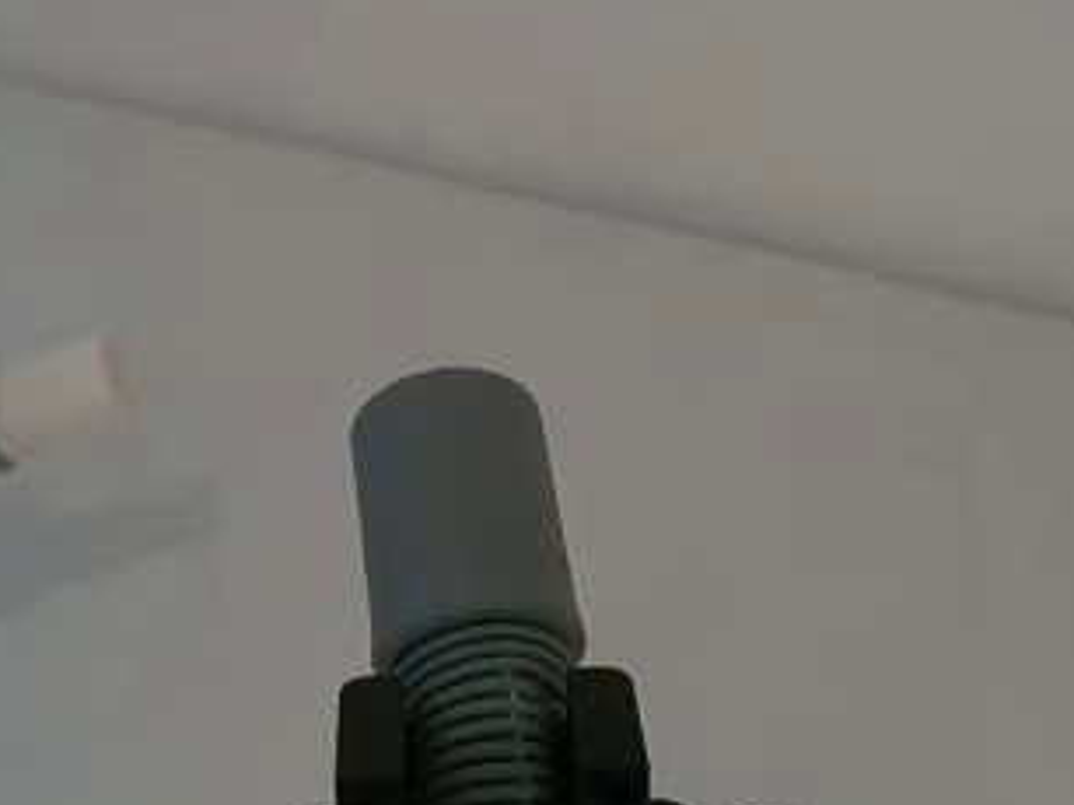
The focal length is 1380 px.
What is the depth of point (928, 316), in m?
0.448
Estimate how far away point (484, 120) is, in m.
0.551
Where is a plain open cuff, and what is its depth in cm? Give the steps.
Location: (463, 512)
Edge pixels: (362, 528), (557, 508)
Apparent size = sqrt((557 - 362)^2 + (528 - 508)^2) = 196 px
Physical size: about 2.5 cm
Depth = focal length * physical size / apparent size = 1380 * 2.5 / 196 = 17.6 cm
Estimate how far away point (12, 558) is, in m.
0.396
